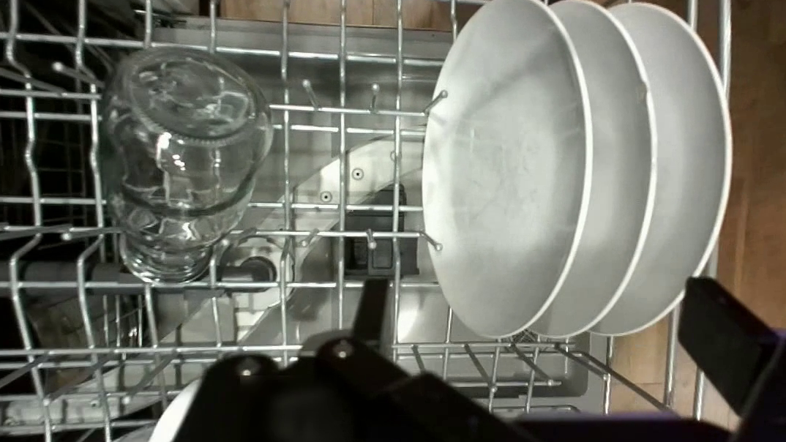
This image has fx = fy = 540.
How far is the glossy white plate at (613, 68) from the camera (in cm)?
27.1
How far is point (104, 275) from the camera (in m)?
0.366
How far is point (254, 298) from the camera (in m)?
0.421
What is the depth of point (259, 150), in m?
0.272
